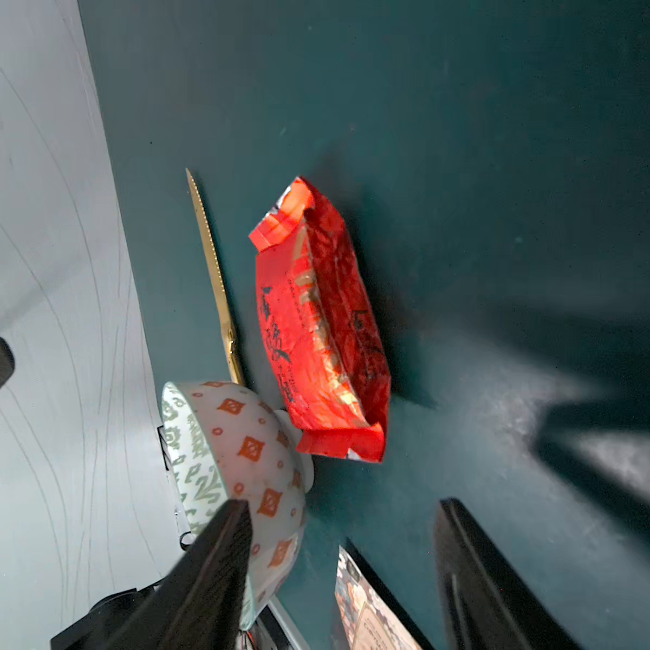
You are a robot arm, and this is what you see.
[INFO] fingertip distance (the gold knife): 226 mm
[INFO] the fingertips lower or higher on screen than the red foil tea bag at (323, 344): lower
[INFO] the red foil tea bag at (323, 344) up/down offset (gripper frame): up 25 mm
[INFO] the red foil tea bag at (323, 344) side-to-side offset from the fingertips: left 4 mm
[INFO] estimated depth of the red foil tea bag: 123 mm
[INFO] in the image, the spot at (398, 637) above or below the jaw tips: below
